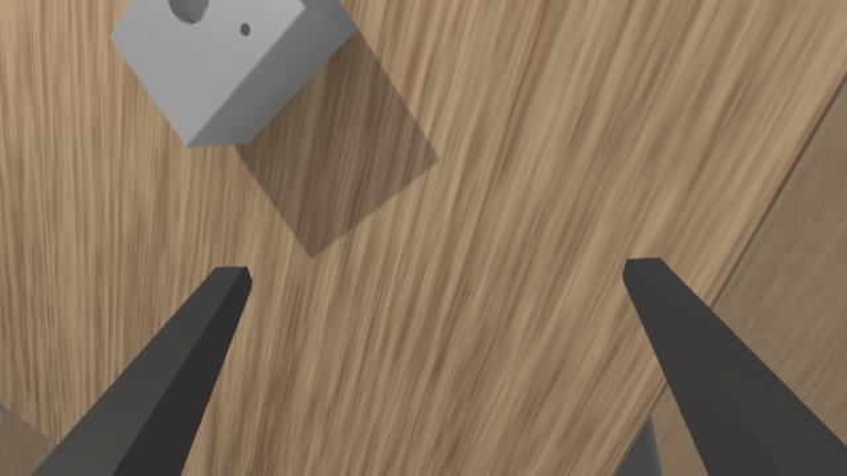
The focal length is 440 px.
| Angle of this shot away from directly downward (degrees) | 25 degrees |
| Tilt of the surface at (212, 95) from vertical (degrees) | 90 degrees |
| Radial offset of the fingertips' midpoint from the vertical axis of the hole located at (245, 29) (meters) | 0.102 m |
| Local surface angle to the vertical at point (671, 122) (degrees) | 90 degrees |
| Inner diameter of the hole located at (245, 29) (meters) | 0.004 m |
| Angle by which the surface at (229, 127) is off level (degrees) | 90 degrees |
